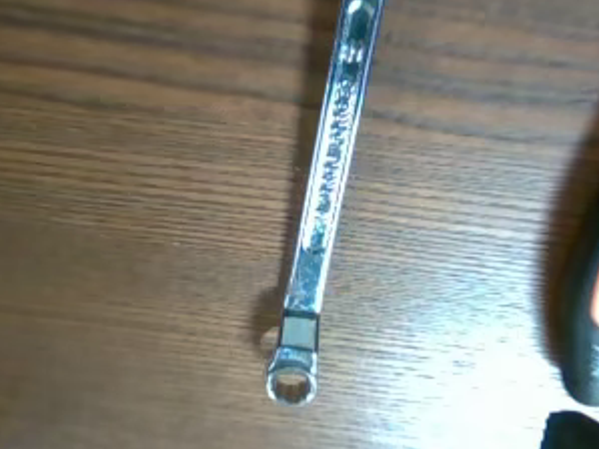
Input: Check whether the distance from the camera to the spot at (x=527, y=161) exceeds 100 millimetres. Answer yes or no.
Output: Yes
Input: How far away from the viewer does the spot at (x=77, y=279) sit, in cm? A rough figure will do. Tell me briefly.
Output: In this image, the depth of the spot at (x=77, y=279) is roughly 19 centimetres.
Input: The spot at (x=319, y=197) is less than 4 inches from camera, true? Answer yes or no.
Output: No
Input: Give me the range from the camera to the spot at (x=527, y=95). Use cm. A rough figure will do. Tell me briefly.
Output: Measured from the camera, the spot at (x=527, y=95) is 18 centimetres away.
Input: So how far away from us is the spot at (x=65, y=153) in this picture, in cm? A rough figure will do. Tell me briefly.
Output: Relative to the camera, the spot at (x=65, y=153) sits at a depth of 18 centimetres.
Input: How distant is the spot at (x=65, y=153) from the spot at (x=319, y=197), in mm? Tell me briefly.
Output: The spot at (x=65, y=153) lies at a distance from the spot at (x=319, y=197) of about 73 millimetres.
